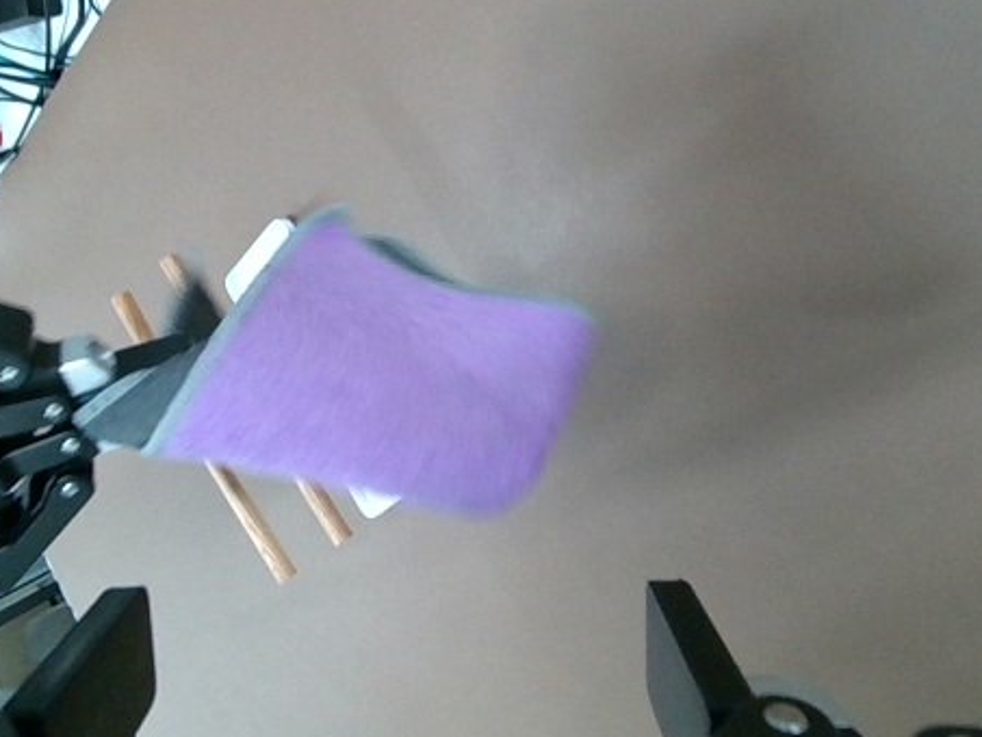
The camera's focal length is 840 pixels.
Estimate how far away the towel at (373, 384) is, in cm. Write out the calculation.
Physical size ≈ 11.5 cm
Edge pixels: (224, 324), (547, 455)
Size in pixels = √((547 − 224)² + (455 − 324)²) = 349 px
Distance from the camera = focal length × physical size / size in pixels = 840 × 11.5 / 349 = 27.7 cm
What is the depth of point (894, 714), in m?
0.452
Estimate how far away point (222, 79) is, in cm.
65.9
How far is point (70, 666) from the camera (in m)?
0.120
